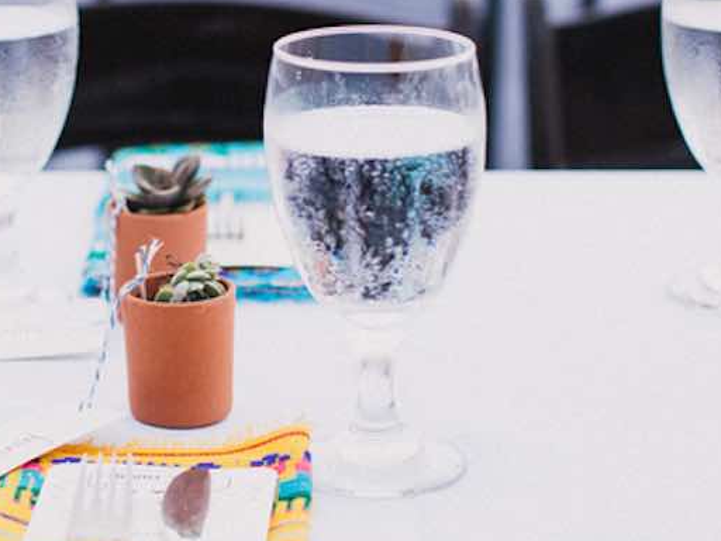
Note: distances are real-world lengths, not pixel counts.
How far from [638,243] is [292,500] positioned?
1.34 feet

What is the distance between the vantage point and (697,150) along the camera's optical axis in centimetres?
102

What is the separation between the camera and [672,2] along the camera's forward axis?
1001mm

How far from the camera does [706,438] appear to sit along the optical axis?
2.81 ft

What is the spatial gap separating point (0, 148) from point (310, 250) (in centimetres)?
25

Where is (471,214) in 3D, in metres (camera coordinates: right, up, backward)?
(0.04, 0.02, -0.79)

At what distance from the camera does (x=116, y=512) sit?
73 centimetres

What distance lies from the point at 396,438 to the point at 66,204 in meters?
0.43

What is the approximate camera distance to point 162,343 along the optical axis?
33.7 inches

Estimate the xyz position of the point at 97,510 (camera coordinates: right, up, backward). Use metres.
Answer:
(-0.09, -0.09, -0.73)

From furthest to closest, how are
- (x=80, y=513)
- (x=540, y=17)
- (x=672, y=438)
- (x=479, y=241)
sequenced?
(x=540, y=17), (x=479, y=241), (x=672, y=438), (x=80, y=513)

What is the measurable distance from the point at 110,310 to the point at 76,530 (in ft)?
0.93

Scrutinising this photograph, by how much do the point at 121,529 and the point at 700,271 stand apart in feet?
1.43

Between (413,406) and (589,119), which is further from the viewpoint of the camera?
(589,119)

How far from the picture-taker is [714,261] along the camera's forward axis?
42.7 inches

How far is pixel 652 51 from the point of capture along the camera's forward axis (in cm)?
149

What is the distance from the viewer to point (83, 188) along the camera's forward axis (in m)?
1.23

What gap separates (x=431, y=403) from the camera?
89 centimetres

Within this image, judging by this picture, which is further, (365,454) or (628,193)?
(628,193)

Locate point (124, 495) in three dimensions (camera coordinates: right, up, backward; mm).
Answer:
(-85, -81, -741)

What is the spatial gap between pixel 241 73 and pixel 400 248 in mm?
716

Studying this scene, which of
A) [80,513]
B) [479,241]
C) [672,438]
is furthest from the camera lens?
[479,241]

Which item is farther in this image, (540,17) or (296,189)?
(540,17)
